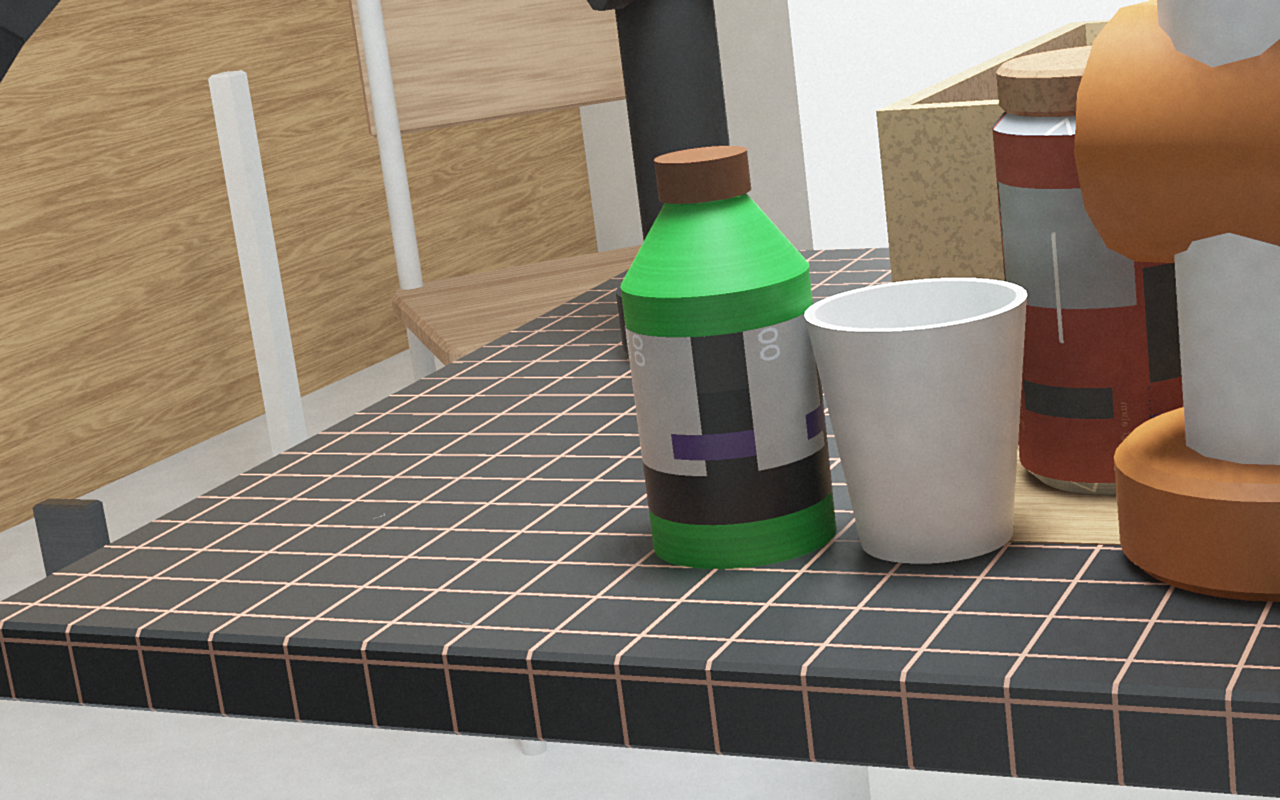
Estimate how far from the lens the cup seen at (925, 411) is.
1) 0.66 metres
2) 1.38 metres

1

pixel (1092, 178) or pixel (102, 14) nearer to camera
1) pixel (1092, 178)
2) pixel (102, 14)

1

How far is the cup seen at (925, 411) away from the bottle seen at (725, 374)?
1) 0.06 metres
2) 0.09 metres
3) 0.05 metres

1

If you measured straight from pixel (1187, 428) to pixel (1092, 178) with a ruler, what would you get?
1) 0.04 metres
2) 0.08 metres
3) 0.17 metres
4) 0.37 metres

2

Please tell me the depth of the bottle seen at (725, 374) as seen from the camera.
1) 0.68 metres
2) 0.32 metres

1

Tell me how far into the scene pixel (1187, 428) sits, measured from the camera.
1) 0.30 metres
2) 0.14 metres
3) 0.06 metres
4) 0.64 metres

4

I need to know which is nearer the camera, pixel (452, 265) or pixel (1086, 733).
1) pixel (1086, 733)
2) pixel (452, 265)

1

